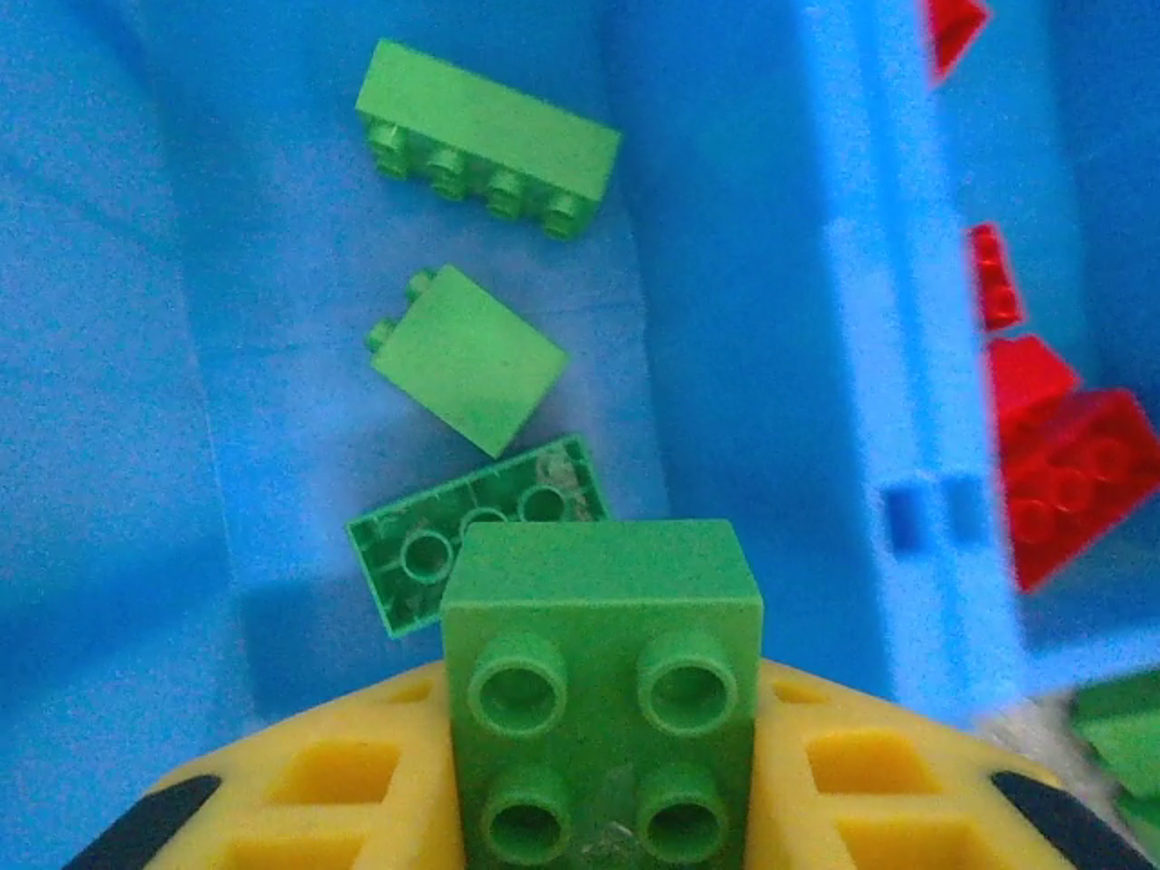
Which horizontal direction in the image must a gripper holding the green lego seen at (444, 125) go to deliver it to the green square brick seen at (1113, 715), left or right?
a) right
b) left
a)
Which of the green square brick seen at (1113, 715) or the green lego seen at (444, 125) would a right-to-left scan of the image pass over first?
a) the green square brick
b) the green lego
a)
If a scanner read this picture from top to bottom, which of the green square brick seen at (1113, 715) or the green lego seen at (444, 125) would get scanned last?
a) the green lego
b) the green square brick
b)
